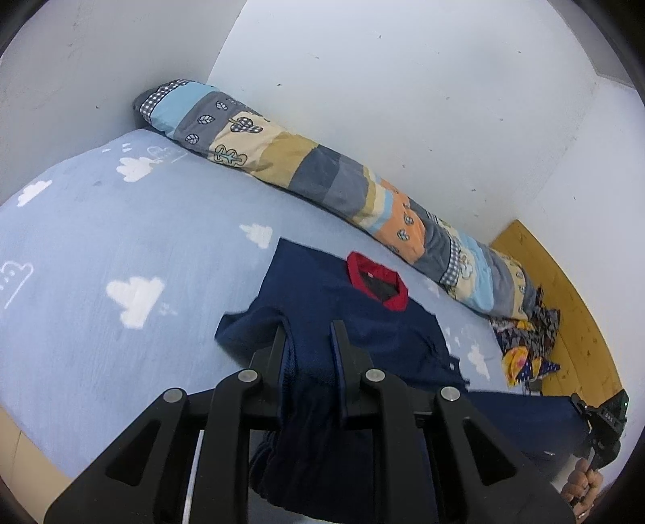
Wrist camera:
Check the photo: how much farther is the surface at column 484, row 223 than the surface at column 220, row 253? (Unit: millimetres) Digits only. Answer: 794
What is the depth value of the surface at column 439, row 187? (Unit: millimetres) Digits only. Answer: 1141
Report the point-to-point distance between the surface at column 250, row 282 and the surface at column 503, row 120. (Unit: millimetres) Digits only. Answer: 1395
Is the camera closer to the surface at column 503, row 120 than to the surface at column 250, row 282? Answer: No
Could you check which is nearer to the camera, the surface at column 353, row 275 or the surface at column 460, row 159? Answer: surface at column 353, row 275
